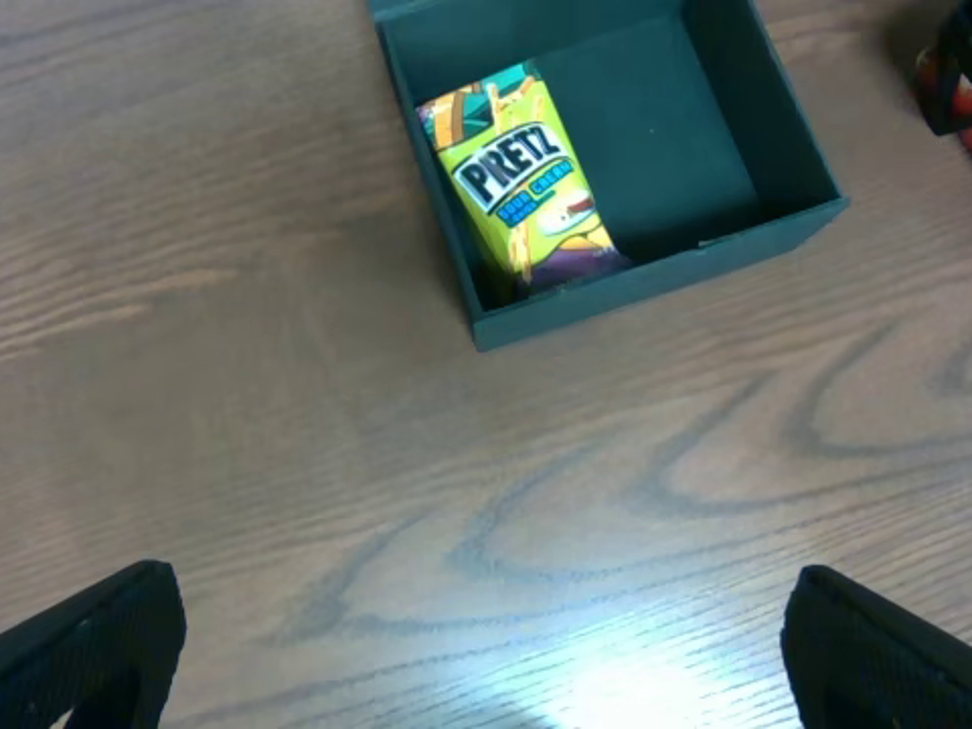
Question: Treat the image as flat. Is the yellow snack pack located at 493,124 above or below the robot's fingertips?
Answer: In the image, the yellow snack pack located at 493,124 is above the robot's fingertips.

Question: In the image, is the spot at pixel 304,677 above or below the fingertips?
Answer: In the image, the spot at pixel 304,677 is below the fingertips.

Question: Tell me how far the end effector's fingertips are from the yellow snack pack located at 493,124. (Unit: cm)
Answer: It measures 34.7 cm.

